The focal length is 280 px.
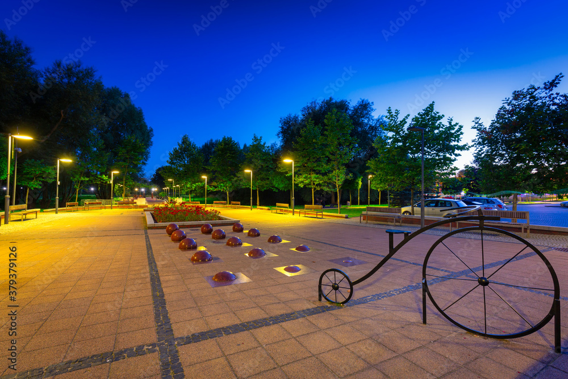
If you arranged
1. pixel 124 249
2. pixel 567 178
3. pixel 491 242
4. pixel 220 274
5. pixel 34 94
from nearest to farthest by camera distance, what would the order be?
pixel 220 274 < pixel 124 249 < pixel 491 242 < pixel 567 178 < pixel 34 94

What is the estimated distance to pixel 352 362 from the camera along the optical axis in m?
3.10

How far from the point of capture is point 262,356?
3.23 metres

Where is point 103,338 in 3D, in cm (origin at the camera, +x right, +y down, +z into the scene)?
(-239, 197, 368)

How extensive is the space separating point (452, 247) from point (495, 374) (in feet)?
28.0

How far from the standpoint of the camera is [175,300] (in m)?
4.98

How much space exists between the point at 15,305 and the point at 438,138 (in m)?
22.0

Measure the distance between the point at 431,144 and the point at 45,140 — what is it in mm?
35125

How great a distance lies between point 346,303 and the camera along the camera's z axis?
191 inches

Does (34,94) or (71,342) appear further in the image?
(34,94)

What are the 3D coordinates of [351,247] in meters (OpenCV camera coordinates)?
(2.46, 2.12, 10.16)

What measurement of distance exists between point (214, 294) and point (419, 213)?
18.8 metres

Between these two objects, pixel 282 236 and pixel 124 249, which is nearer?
pixel 124 249

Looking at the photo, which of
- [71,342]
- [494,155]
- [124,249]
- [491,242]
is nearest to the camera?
[71,342]

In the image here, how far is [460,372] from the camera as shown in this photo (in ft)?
9.57

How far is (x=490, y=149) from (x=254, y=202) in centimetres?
3772

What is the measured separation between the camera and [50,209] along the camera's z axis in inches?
1025

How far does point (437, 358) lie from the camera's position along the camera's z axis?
10.4 ft

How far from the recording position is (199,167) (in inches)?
1938

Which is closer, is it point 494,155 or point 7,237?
point 7,237

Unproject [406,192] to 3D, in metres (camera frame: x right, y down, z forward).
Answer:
(17.36, 0.40, 39.25)

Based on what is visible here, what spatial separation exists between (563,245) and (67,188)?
163 feet

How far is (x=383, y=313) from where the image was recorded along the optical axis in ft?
14.5
